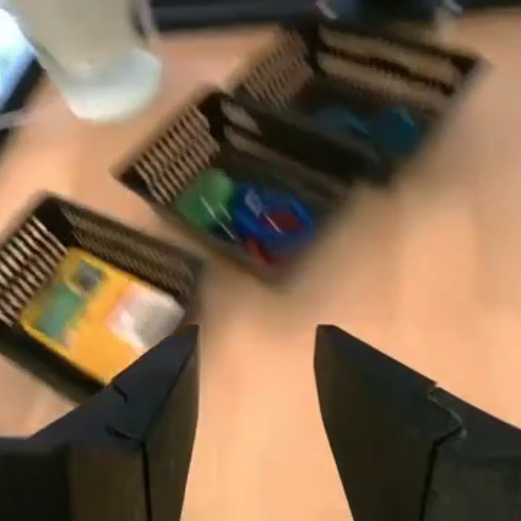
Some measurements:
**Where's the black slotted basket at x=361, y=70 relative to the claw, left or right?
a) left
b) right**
b

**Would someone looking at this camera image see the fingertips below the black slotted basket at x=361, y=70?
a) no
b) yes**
b

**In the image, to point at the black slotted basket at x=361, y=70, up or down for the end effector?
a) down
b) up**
b

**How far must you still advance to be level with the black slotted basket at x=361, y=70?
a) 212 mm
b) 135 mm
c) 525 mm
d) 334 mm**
d

